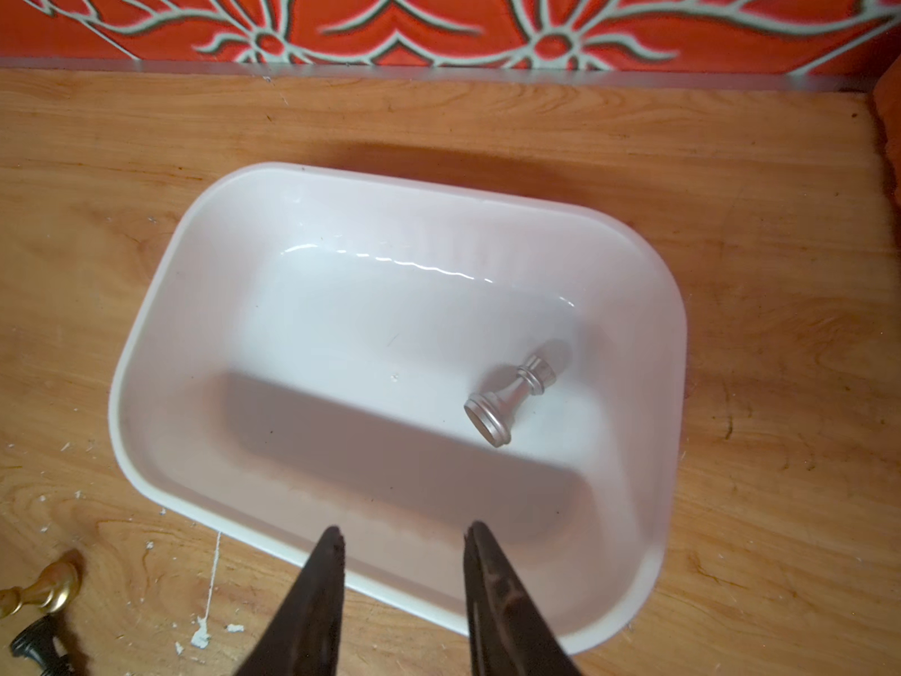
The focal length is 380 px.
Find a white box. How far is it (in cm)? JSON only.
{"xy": [182, 328], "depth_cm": 21.5}
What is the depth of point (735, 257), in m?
0.21
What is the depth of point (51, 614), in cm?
22.7
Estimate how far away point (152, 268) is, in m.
0.29
